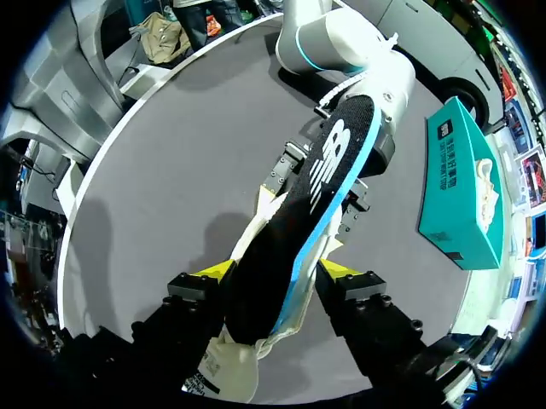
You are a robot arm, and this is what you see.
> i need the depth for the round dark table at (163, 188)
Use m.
0.239 m
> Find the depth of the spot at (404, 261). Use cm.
25.3 cm
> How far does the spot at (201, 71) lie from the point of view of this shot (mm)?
309 mm
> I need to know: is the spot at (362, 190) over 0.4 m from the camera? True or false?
false
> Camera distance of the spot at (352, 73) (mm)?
226 mm
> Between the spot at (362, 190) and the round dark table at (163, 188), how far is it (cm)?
28.2 cm
